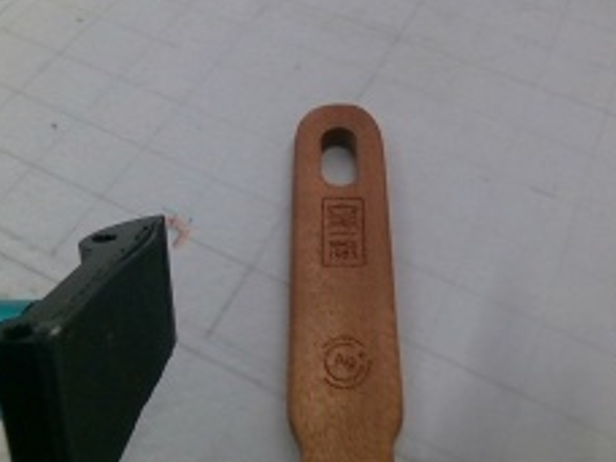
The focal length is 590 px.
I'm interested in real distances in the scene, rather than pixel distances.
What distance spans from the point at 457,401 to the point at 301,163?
7.3 centimetres

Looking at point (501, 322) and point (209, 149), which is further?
point (209, 149)

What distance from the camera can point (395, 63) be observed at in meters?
0.190

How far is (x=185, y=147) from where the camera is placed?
173 mm

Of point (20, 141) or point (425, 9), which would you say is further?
point (425, 9)

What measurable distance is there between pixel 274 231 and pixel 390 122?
5.1 centimetres

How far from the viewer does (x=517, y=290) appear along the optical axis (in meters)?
0.148

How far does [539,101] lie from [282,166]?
0.085m

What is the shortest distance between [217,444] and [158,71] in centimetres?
11.8

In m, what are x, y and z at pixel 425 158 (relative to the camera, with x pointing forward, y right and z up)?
(0.170, 0.035, 0.021)

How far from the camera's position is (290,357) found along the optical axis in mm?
132

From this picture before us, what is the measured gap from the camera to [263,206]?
0.531 ft

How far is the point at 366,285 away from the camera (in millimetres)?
139

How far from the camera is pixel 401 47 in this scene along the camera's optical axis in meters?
0.194

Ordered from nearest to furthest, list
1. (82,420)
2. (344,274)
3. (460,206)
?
(82,420) < (344,274) < (460,206)

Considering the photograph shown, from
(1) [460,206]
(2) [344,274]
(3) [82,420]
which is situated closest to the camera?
(3) [82,420]

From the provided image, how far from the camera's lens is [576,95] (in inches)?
7.21

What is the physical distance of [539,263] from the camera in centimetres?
15.2

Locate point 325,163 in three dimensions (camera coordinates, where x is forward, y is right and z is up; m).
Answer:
(0.169, 0.005, 0.020)

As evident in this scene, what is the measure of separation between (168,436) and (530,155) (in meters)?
0.124

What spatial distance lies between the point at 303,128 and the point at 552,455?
10.4 cm

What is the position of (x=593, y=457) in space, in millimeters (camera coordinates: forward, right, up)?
(127, 63, -50)
